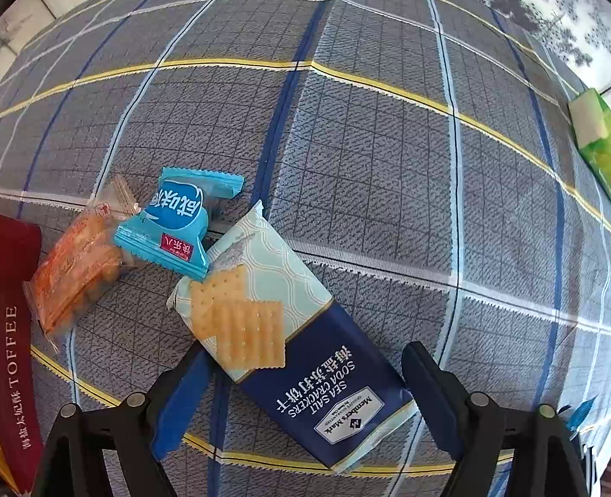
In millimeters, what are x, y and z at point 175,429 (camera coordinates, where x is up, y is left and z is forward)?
(-56, 42, 63)

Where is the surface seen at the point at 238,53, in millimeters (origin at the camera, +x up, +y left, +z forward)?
(129, 44, 138)

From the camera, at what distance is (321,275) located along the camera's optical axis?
0.117m

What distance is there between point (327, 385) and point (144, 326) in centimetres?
9.1

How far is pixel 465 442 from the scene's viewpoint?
0.048 meters

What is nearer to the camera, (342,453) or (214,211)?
(342,453)

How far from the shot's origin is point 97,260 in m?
0.100

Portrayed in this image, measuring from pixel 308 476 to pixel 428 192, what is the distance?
0.161 metres

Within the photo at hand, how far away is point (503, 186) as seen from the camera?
0.427 feet

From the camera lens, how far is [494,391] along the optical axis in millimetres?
110

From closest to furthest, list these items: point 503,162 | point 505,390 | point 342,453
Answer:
point 342,453
point 505,390
point 503,162

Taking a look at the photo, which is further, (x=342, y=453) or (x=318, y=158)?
(x=318, y=158)

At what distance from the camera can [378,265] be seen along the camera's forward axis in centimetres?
11.9

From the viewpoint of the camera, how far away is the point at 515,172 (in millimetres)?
133

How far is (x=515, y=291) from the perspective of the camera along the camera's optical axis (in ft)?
0.393

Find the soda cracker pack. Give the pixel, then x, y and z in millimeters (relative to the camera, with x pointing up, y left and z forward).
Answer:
(285,338), at (-34, 7, 97)

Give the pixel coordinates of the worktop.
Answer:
(398, 172)

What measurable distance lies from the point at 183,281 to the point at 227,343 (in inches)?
1.20

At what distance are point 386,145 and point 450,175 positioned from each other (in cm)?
4.0
